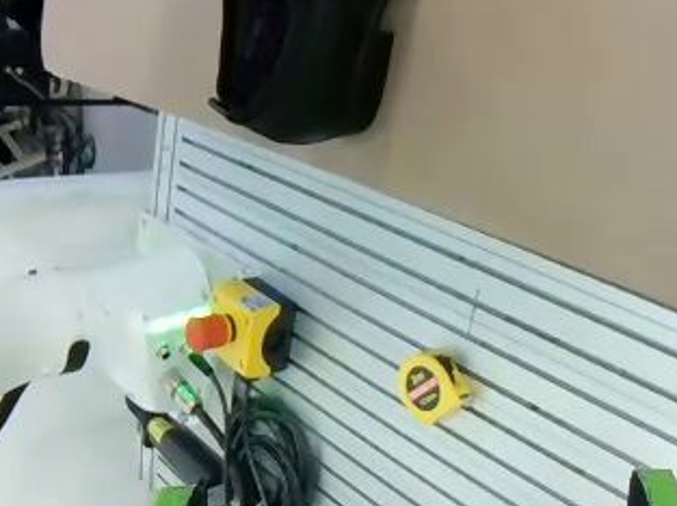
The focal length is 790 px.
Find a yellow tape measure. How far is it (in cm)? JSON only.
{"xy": [435, 390], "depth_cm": 65.6}
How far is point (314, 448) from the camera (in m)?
0.808
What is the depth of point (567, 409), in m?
0.588
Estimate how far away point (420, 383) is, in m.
0.668
